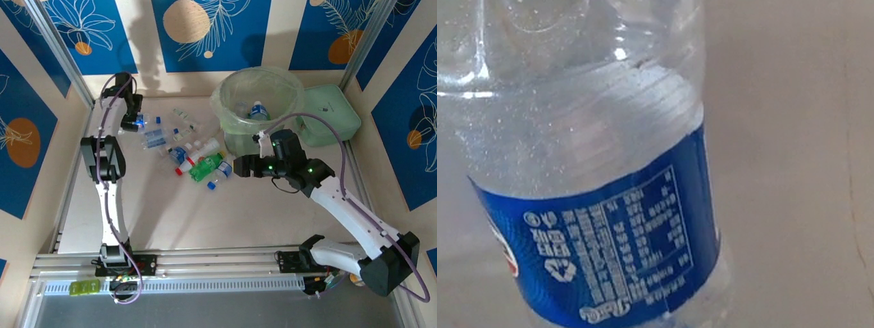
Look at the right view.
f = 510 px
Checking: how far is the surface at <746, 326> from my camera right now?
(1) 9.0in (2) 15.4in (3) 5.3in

(1)

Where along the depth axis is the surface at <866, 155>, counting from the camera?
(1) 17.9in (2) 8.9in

(2)

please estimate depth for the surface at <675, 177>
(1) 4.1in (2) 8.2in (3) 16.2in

(1)

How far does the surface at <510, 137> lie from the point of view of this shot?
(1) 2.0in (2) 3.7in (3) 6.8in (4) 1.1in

(2)

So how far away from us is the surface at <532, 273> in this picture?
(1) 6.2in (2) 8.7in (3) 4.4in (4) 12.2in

(3)

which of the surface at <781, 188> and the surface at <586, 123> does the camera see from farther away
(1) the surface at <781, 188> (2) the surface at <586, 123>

(1)

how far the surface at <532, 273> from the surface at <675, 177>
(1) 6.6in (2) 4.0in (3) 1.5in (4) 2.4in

(3)

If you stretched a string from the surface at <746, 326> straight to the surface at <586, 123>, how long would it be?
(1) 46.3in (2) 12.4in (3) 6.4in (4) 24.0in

(3)

